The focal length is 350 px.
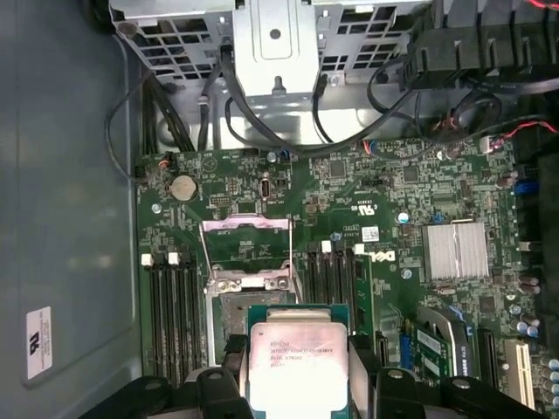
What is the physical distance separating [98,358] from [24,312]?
72 mm

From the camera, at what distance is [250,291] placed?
10.56 inches

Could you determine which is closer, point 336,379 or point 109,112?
point 336,379

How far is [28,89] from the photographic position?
16.6cm

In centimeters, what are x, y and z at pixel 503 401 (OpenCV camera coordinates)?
(6.3, 5.3, 9.6)

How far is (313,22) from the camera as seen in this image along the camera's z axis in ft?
0.66

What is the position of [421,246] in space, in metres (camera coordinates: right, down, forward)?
(0.113, 0.026, 0.272)

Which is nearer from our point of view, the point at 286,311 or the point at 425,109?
the point at 286,311

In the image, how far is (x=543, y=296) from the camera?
0.846ft

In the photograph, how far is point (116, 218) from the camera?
0.25 metres

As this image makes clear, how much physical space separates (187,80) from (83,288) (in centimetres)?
18.2

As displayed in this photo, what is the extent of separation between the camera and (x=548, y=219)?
240 mm

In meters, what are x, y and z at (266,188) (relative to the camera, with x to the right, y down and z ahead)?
(-0.008, -0.019, 0.266)

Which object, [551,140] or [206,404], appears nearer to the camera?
[206,404]

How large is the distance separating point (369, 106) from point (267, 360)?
0.23m

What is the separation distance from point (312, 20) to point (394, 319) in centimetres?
21.9

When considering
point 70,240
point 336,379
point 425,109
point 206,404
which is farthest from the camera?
point 425,109

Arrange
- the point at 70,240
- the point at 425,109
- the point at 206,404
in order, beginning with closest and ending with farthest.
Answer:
the point at 206,404
the point at 70,240
the point at 425,109

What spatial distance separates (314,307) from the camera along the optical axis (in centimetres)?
16.2

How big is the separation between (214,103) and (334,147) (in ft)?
0.36

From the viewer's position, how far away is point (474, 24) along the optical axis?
0.20 m

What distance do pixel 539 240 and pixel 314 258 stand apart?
16.9cm

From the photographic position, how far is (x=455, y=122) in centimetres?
27.0
